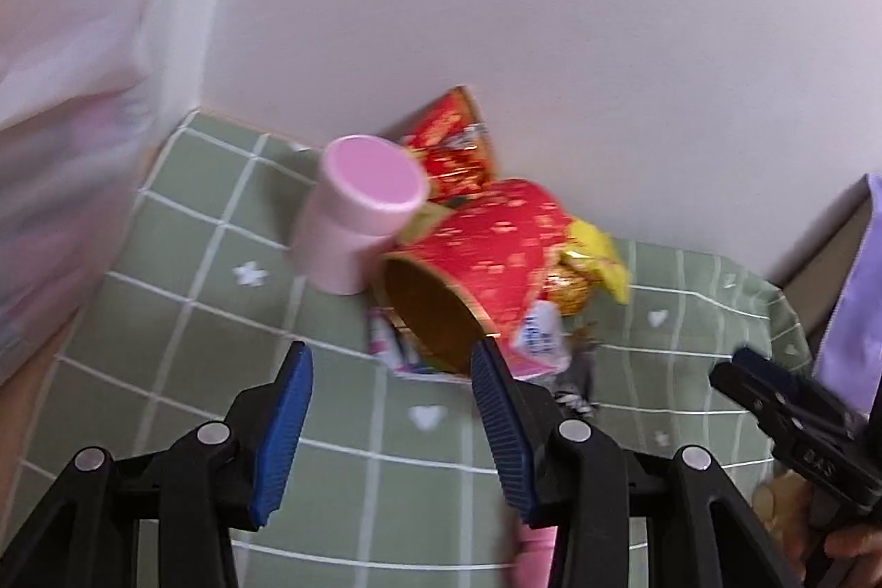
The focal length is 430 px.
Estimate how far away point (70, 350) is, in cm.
14.1
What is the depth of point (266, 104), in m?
0.261
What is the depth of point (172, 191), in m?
0.210
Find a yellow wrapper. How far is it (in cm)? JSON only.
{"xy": [596, 257], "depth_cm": 26.5}
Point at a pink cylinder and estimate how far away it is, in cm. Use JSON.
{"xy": [356, 215], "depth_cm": 18.3}
